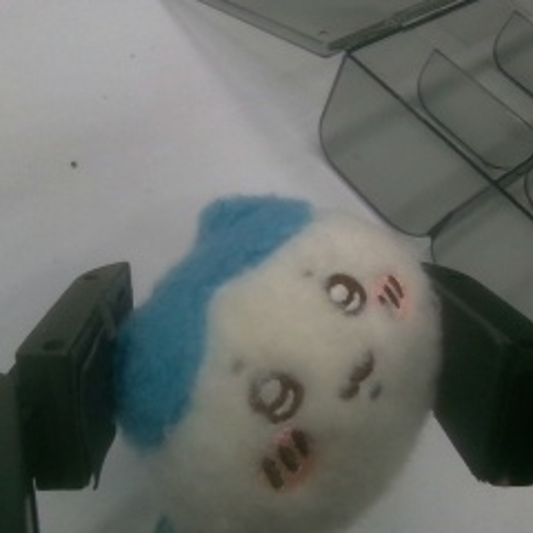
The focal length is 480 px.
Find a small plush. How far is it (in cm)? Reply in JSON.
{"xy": [278, 349], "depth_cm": 6.9}
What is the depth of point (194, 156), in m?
0.183
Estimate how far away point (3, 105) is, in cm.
18.1
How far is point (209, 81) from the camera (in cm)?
20.3
